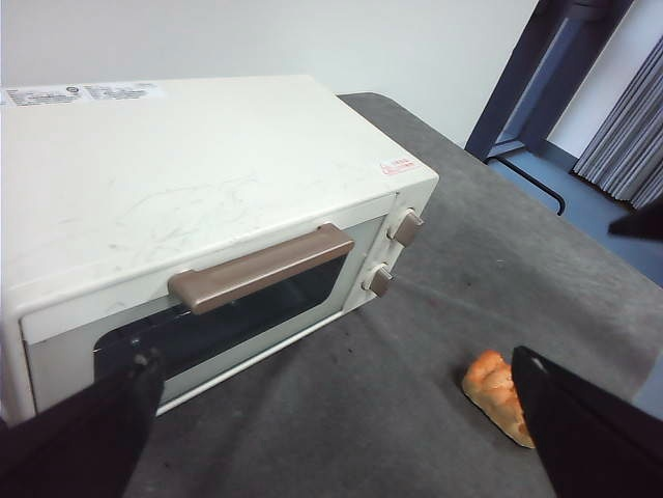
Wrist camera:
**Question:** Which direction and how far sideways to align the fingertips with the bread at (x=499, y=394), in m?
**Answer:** 0.165 m right, approximately.

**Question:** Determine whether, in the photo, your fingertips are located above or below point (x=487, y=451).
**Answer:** In the photo, the fingertips are above point (x=487, y=451).

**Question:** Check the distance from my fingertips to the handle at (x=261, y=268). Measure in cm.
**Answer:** My estimate: 18.6 cm.

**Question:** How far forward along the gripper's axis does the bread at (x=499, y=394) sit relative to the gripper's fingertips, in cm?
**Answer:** 30.1 cm in the pointing direction.

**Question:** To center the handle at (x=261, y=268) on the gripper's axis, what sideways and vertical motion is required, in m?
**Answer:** You'd move 0.051 m left and 0.046 m down.

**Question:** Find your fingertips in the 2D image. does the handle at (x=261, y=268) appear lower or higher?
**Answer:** In the 2D image, the handle at (x=261, y=268) appears higher than the fingertips.

